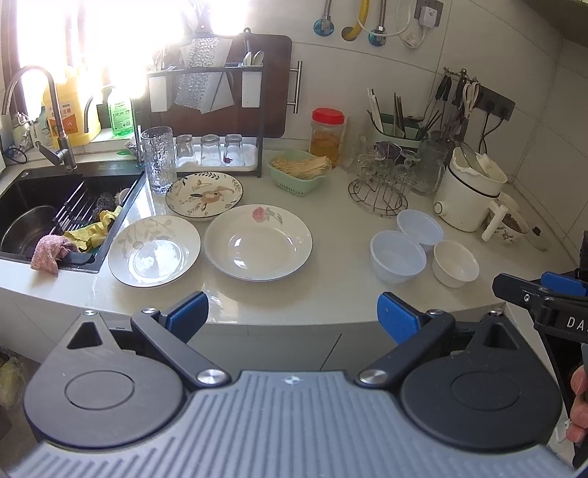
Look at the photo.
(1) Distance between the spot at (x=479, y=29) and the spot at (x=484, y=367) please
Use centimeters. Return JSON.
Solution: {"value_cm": 103.7}
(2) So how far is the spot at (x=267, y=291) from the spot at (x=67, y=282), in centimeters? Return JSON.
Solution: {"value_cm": 40.9}
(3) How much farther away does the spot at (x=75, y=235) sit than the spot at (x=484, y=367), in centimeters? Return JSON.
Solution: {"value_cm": 52.6}
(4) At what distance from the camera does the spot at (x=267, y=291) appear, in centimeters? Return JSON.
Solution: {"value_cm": 46.7}
